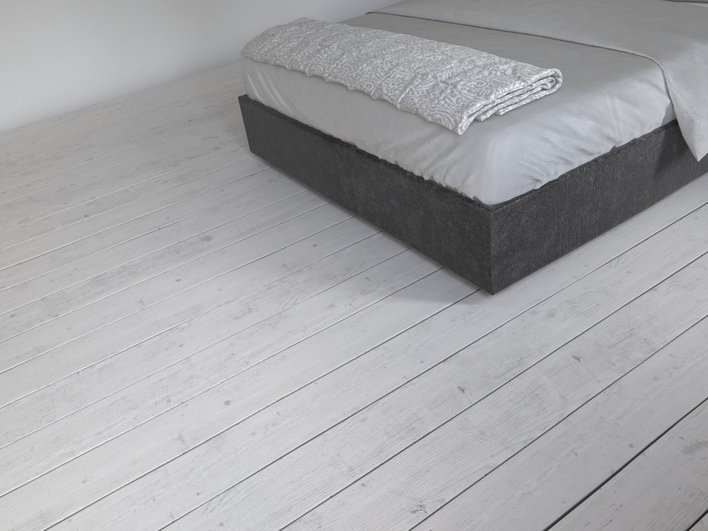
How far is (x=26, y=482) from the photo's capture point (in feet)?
5.25

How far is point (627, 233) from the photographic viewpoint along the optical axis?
2.17 metres

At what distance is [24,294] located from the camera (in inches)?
92.8

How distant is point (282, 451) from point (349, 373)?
0.99 ft

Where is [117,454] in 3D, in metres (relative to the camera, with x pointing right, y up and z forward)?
(-0.60, -0.48, 1.63)

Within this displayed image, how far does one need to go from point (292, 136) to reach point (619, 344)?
1518 millimetres

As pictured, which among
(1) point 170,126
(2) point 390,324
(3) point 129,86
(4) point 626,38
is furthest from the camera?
(3) point 129,86

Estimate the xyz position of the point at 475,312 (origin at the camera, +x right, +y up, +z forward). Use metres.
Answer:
(0.36, -0.14, 1.93)

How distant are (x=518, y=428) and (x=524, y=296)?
1.73ft

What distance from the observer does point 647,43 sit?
2082 mm

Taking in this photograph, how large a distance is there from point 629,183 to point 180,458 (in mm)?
1594

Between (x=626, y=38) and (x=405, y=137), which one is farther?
(x=626, y=38)

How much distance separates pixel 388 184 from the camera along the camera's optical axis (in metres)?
2.16

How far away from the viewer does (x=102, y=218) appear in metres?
2.81

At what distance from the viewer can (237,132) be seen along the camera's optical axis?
137 inches

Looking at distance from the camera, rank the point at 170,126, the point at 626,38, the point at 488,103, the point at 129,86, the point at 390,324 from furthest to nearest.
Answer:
1. the point at 129,86
2. the point at 170,126
3. the point at 626,38
4. the point at 390,324
5. the point at 488,103

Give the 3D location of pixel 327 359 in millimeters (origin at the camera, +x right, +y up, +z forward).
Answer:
(-75, -266, 1835)

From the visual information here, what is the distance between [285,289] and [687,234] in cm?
133

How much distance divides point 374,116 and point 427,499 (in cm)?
118

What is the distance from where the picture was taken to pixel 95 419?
1752 mm

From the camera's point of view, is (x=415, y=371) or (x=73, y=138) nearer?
(x=415, y=371)

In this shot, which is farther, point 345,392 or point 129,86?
point 129,86

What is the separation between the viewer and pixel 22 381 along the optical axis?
1933 mm
